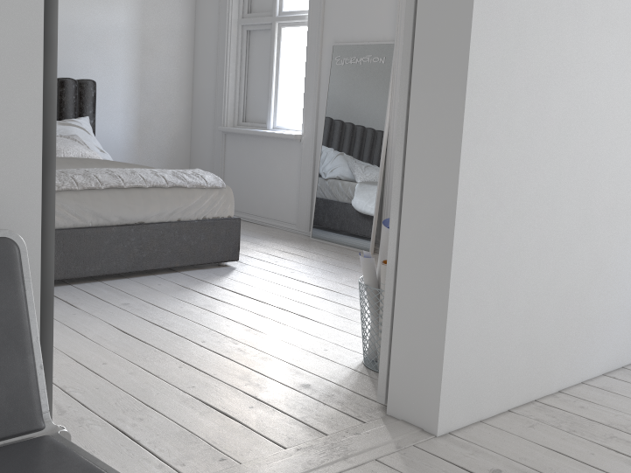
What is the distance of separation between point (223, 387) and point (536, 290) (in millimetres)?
1200

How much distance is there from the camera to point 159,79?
7.26 metres

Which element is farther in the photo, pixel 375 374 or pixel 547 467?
pixel 375 374

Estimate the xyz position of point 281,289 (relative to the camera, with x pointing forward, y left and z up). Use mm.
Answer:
(4458, 196, -305)

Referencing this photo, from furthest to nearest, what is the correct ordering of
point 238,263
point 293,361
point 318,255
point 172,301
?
point 318,255, point 238,263, point 172,301, point 293,361

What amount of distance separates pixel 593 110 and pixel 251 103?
179 inches

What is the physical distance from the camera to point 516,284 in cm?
275

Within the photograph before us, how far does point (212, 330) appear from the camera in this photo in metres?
3.60

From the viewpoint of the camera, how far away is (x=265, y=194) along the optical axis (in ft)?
22.3

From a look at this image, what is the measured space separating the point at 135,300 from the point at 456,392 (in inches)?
79.5

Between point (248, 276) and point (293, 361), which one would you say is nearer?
point (293, 361)

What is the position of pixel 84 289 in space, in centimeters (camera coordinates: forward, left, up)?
(419, 125, -29)

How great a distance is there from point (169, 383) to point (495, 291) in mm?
1238

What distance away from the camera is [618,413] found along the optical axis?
113 inches

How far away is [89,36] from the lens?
673cm

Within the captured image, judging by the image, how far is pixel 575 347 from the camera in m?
3.11

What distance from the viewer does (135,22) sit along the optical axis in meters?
7.00

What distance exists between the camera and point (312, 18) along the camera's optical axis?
616cm

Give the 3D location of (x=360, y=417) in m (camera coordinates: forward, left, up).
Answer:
(2.69, -0.15, -0.62)

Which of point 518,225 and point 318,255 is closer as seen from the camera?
point 518,225

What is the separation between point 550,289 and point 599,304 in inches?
16.0

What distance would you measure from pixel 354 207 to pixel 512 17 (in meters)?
3.41

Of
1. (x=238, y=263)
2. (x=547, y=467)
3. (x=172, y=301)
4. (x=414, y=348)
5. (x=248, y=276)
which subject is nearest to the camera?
(x=547, y=467)
